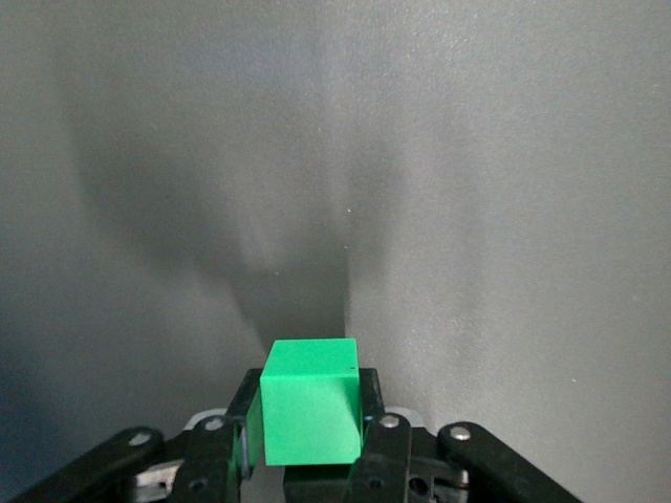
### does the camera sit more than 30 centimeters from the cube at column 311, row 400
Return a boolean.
false

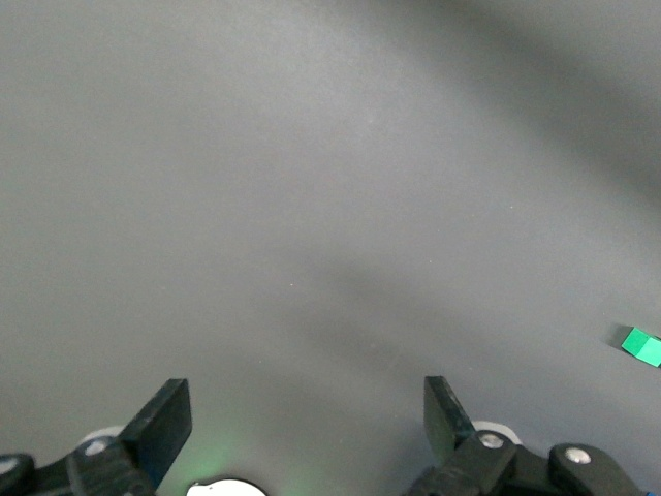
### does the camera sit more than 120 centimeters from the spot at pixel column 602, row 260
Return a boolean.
false

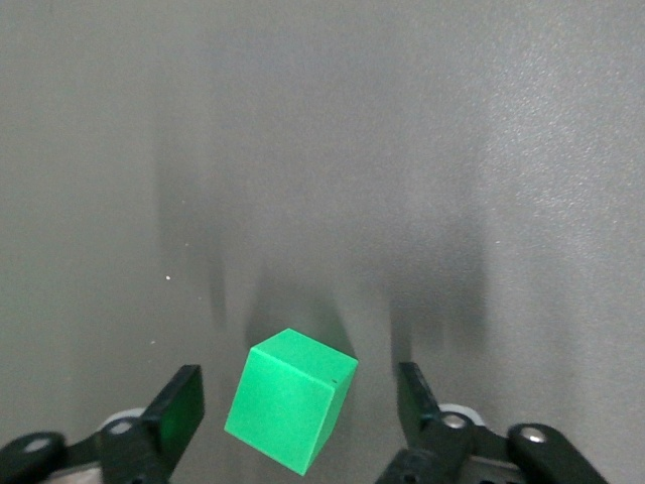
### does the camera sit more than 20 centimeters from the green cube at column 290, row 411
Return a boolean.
false

